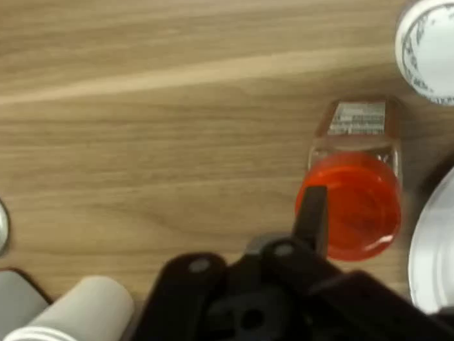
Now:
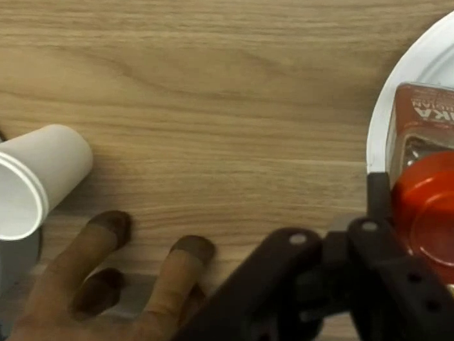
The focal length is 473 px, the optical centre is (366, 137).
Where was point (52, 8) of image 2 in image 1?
[85, 171]
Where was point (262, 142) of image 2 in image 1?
hidden
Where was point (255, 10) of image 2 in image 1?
[284, 153]
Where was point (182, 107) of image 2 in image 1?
[218, 248]
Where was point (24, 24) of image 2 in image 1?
[58, 187]
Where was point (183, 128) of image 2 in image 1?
hidden
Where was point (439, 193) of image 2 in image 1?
moved
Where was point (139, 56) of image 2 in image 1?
[173, 206]
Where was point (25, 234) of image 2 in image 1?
out of view
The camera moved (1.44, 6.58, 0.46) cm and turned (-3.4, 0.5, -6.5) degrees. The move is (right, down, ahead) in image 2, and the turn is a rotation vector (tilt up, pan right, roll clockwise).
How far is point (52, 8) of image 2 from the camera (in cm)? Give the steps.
In image 1: (85, 171)
Lens distortion: small
Without the rotation = (85, 171) rotated by (3.4, -0.5, 6.5) degrees = (79, 111)
Parallax in y = 111 − 8 = 103 px
Pixels from centre = 111 − 137 = -26 px
Depth = (focal length × move down − pixels from centre × move ahead) / parallax = (473 × 6.58 − (-26) × 0.46) / 103 = (3112.34 − (-11.96)) / 103 = 3124.3 / 103 = 30.3 cm
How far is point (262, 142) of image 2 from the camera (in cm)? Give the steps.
In image 1: hidden, so can't triangulate
Estimated depth ≈ 33.0 cm
